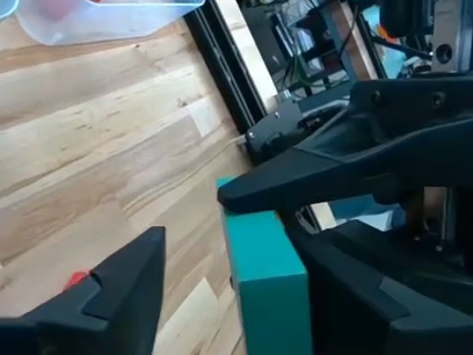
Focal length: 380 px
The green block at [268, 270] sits 1.1 in from the gripper's fingertips.
